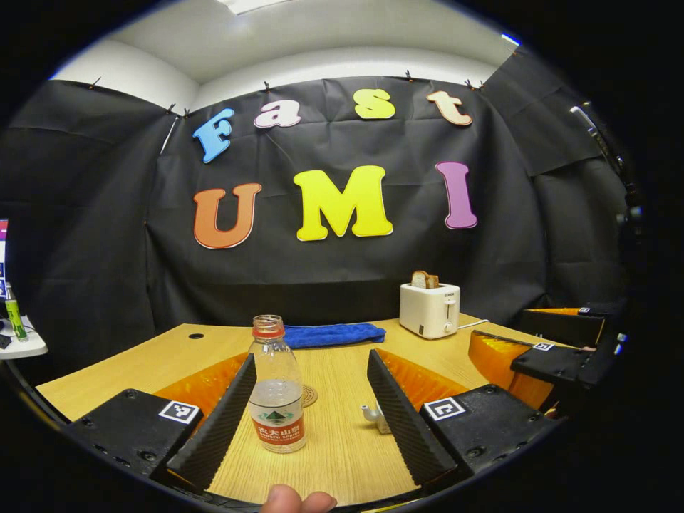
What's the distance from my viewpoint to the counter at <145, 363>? 312 millimeters
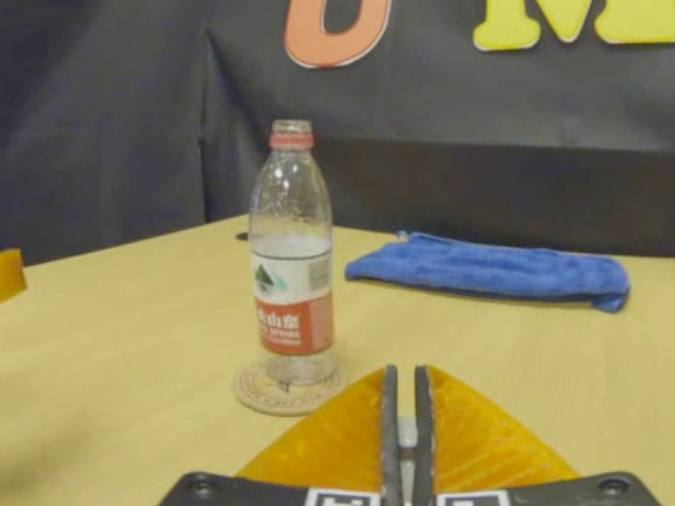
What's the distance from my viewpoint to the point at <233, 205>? 1124 millimeters
